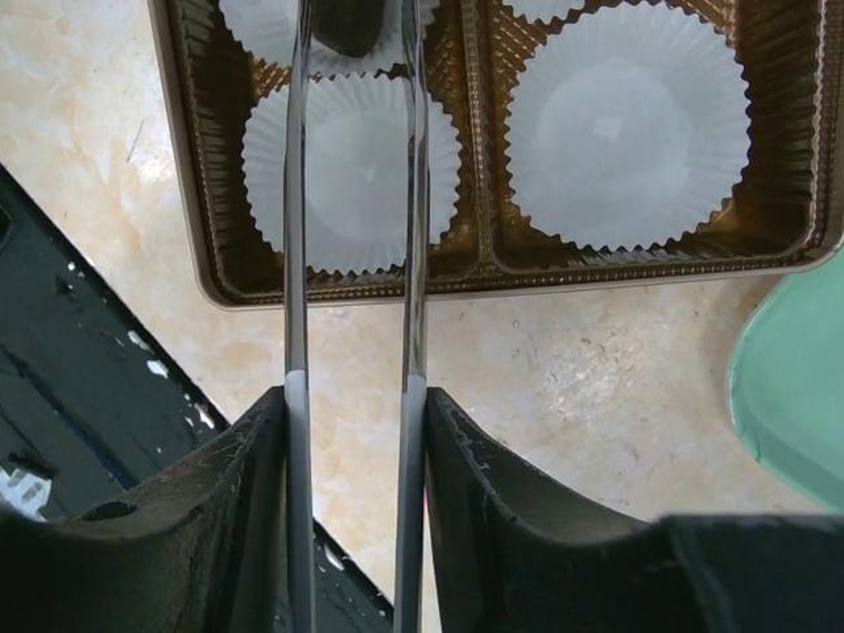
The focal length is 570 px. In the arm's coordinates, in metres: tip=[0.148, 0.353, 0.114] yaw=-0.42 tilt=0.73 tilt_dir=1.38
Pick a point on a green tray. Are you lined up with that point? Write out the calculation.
Green tray: pixel (830, 379)
Where the gripper would land if lowered straight down: (409, 331)
Offset right in the image ≈ 0.161 m
Offset up in the image ≈ -0.010 m
Image right, in the arm's axes = (cos(yaw), sin(yaw)) = (cos(-0.42), sin(-0.42)) = (0.913, -0.408)
Image up, in the arm's axes = (-sin(yaw), cos(yaw)) = (0.408, 0.913)
Move = offset right × image right + offset up × image up = 0.161 × (0.913, -0.408) + (-0.010) × (0.408, 0.913) = (0.143, -0.075) m
New position = tip + move = (0.148, 0.353) + (0.143, -0.075) = (0.291, 0.278) m
Length of the move = √(0.143² + (-0.075)²) = 0.161 m
Lined up (within 0.02 m)? 0.161 ≥ 0.02, so no
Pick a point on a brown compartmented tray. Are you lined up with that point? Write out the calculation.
Brown compartmented tray: pixel (776, 230)
Where the gripper would land if lowered straight down: (409, 331)
Offset right in the image ≈ 0.118 m
Offset up in the image ≈ 0.045 m
Image right, in the arm's axes = (cos(yaw), sin(yaw)) = (cos(-0.42), sin(-0.42)) = (0.913, -0.408)
Image up, in the arm's axes = (-sin(yaw), cos(yaw)) = (0.408, 0.913)
Move = offset right × image right + offset up × image up = 0.118 × (0.913, -0.408) + 0.045 × (0.408, 0.913) = (0.126, -0.007) m
New position = tip + move = (0.148, 0.353) + (0.126, -0.007) = (0.274, 0.346) m
Length of the move = √(0.126² + (-0.007)²) = 0.126 m
Lined up (within 0.02 m)? 0.126 ≥ 0.02, so no
